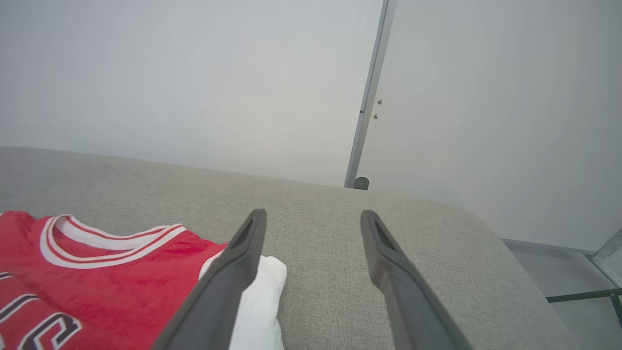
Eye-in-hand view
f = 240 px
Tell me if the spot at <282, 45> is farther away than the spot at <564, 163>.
No
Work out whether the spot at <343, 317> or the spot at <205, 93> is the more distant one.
The spot at <205, 93>
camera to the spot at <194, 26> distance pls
48.9 cm
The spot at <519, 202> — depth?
73.4 cm
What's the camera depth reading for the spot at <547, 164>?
64.7 cm
